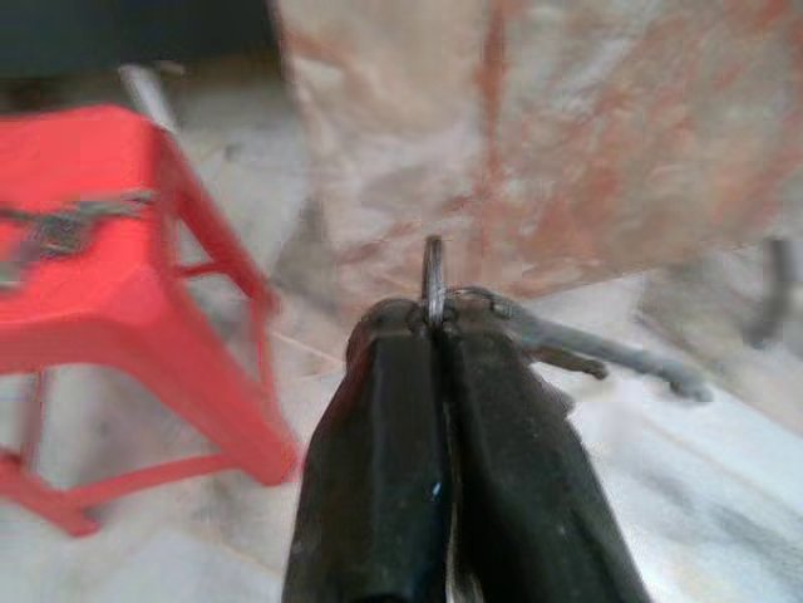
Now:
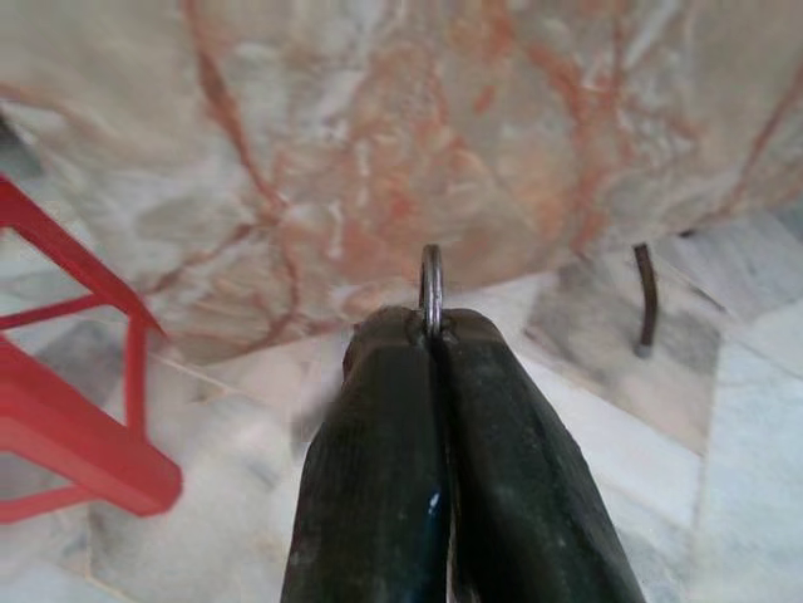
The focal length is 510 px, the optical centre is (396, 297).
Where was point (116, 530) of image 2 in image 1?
[240, 499]
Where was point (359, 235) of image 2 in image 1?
[555, 213]
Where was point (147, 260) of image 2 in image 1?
[358, 230]
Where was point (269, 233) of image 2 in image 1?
[478, 206]
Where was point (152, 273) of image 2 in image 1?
[356, 243]
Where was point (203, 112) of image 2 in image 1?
[472, 76]
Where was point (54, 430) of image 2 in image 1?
[220, 398]
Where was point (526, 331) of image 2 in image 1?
[637, 317]
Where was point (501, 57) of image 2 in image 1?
[765, 30]
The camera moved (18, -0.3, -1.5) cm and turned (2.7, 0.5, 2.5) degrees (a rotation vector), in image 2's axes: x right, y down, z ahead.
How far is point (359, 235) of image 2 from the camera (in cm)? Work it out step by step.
In image 1: (555, 213)
Lens distortion: small
With the camera's turn undone = (555, 213) rotated by (-2.7, -0.5, -2.5) degrees = (546, 231)
Disparity in x = 546 - 359 = 187 px
Pixels from centre = 546 - 396 = 150 px
Depth = (focal length * move right - pixels from centre * move ahead) / disparity = (510 * 18 - 150 * (-1.5)) / 187 = (9180 - (-225)) / 187 = 9405 / 187 = 50.3 cm
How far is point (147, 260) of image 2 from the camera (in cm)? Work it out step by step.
In image 1: (358, 230)
Lens distortion: small
With the camera's turn undone = (358, 230) rotated by (-2.7, -0.5, -2.5) degrees = (351, 256)
Disparity in x = 351 - 147 = 204 px
Pixels from centre = 351 - 396 = -45 px
Depth = (focal length * move right - pixels from centre * move ahead) / disparity = (510 * 18 - (-45) * (-1.5)) / 204 = (9180 - 67.5) / 204 = 9112.5 / 204 = 44.7 cm
